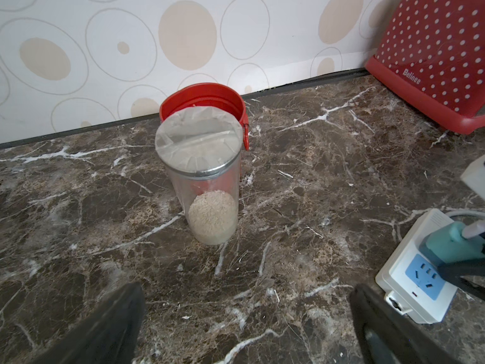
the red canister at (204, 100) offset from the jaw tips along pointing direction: 233 millimetres
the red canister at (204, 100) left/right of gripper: left
